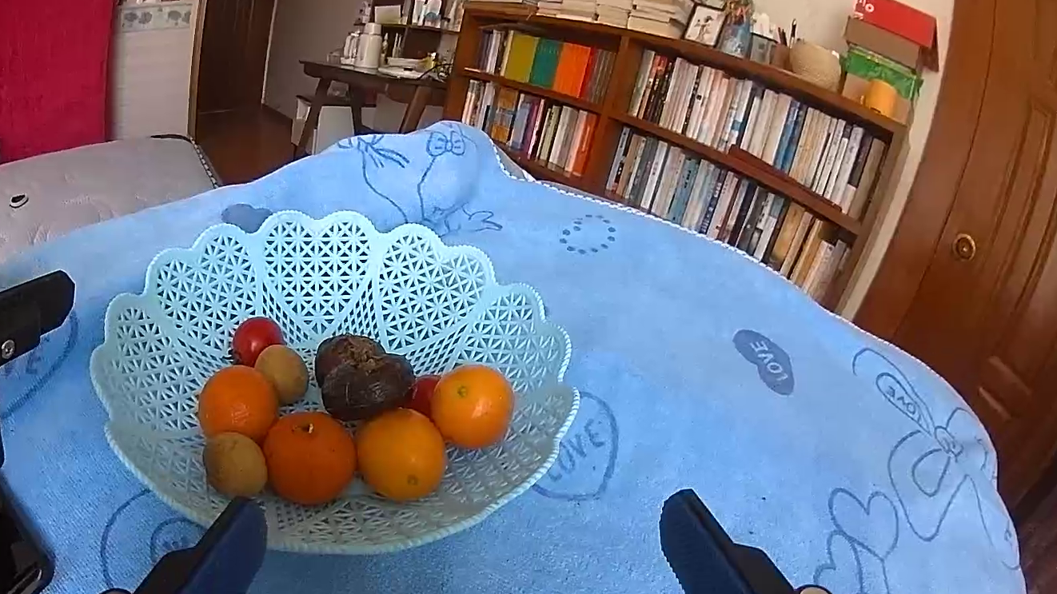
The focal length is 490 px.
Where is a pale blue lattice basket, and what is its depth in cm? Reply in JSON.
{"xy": [429, 300], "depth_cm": 29.3}
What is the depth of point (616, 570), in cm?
19.7
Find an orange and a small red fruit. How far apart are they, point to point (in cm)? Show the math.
Orange: at (398, 444), depth ≈ 19.3 cm
Small red fruit: at (257, 332), depth ≈ 23.7 cm
Gap in the image plane ≈ 9.3 cm
Depth gap = 23.7 − 19.3 = 4.4 cm
Straight-line distance = √(gap in the image plane² + depth gap²) = √(9.3² + 4.4²) = 10.3 cm
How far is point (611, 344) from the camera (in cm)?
32.8
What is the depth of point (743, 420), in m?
0.293
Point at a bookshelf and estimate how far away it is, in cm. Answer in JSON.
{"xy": [483, 18], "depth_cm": 162.2}
